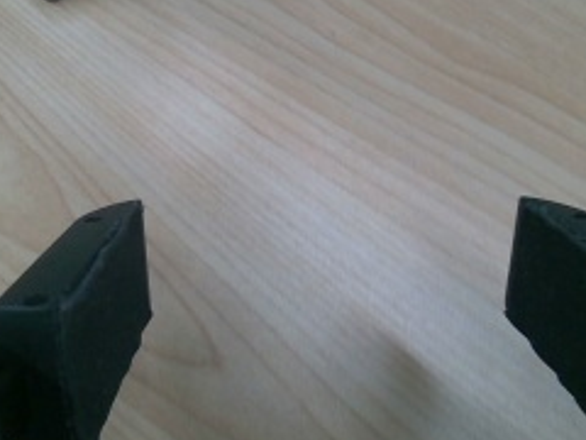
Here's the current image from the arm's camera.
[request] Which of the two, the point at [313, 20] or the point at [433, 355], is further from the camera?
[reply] point at [313, 20]
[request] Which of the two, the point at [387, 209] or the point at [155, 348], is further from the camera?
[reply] point at [387, 209]
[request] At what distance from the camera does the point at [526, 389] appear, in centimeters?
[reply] 12.4
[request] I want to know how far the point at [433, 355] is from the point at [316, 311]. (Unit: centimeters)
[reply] 2.9
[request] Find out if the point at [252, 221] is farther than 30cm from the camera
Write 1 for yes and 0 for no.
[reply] 0
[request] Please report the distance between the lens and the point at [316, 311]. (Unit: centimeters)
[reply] 12.5
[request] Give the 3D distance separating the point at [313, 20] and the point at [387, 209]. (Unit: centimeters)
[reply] 7.2
